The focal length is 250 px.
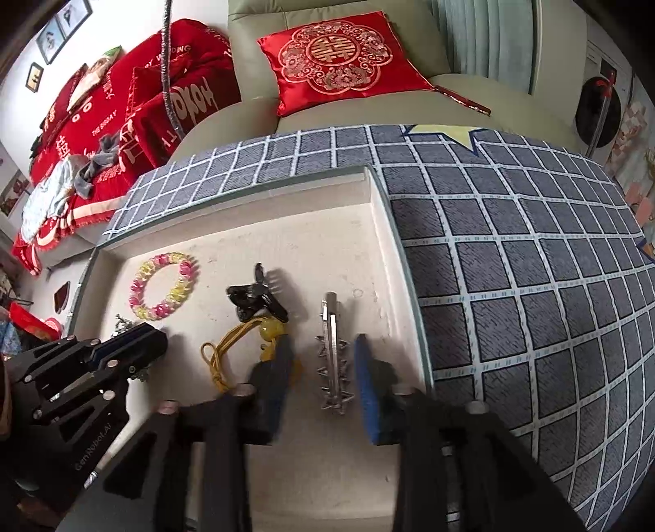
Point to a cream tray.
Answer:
(380, 228)

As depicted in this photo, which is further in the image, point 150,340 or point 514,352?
point 150,340

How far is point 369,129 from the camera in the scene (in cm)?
23.9

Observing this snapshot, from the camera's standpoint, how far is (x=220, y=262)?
0.587 feet

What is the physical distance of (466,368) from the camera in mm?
114

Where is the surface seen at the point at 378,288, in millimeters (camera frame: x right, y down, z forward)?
(34, 5, 147)

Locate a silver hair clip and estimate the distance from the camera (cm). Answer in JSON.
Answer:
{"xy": [334, 357], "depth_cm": 12.5}

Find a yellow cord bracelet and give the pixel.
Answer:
(241, 342)

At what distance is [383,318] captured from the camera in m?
0.14

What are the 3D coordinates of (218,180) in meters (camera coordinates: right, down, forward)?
(-0.113, -0.109, 0.248)

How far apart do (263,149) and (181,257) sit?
0.522 feet

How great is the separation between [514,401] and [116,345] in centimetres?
23.9

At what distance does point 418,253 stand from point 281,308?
93mm

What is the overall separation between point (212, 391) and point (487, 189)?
0.835 ft

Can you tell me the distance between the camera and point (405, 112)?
41.0 cm

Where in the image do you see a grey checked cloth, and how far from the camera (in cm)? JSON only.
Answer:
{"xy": [511, 286], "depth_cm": 12.9}

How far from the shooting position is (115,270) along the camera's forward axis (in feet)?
0.70

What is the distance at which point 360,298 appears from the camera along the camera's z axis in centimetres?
14.6

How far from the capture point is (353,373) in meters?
0.12

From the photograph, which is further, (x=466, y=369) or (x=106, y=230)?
(x=106, y=230)
